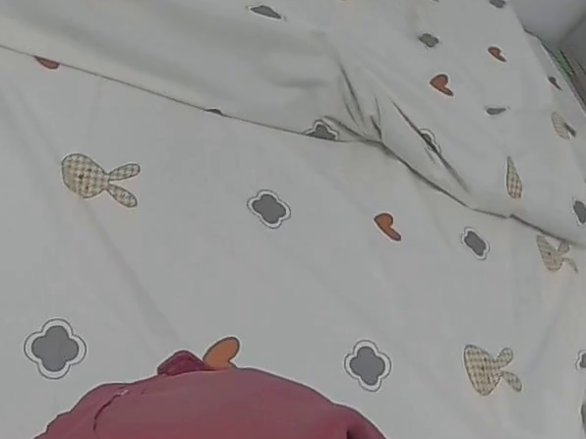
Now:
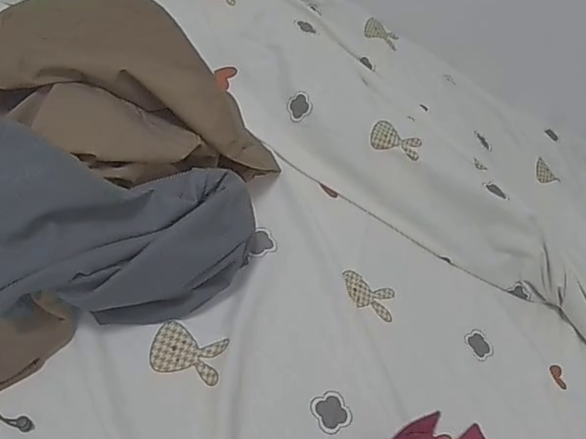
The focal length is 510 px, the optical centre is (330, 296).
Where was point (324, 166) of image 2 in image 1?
[39, 34]
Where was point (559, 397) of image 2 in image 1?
[392, 251]
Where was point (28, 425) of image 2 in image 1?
out of view
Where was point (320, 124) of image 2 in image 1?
out of view
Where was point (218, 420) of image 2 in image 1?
out of view
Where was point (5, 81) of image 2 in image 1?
out of view
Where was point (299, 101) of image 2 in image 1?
out of view
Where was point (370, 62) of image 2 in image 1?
out of view
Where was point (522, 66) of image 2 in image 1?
out of view
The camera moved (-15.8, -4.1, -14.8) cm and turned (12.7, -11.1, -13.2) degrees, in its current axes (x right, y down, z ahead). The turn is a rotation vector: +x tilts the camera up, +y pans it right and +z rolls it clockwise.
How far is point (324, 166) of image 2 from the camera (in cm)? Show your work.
Match in image 1: (39, 34)
Lens distortion: too large to triangulate
Depth by eye ≈ 76.3 cm
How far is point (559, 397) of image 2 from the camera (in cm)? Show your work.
Match in image 1: (392, 251)
Lens distortion: too large to triangulate
Depth by eye ≈ 69.9 cm
